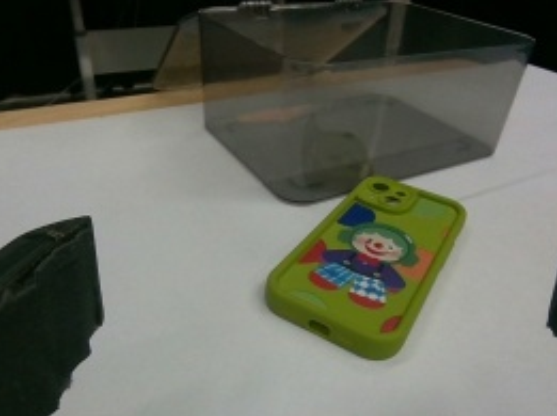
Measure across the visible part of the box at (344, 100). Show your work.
True size ≈ 25.4 cm
Opposite edges: (205, 104), (512, 97)
Size in pixels = √((512 − 205)² + (104 − 97)²) = 307 px
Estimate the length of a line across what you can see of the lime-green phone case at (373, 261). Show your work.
True size ≈ 7.4 cm
Opposite edges: (311, 230), (428, 289)
Size in pixels = √((428 − 311)² + (289 − 230)²) = 131 px
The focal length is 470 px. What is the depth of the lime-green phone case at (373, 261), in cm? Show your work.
Distance from the camera = focal length × true size / size in pixels = 470 × 7.4 / 131 = 26.5 cm
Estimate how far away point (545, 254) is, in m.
0.296
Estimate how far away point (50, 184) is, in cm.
32.7
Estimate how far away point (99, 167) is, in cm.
35.1
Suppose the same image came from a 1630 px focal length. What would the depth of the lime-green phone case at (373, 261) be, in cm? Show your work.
Distance from the camera = focal length × true size / size in pixels = 1630 × 7.4 / 131 = 92.1 cm
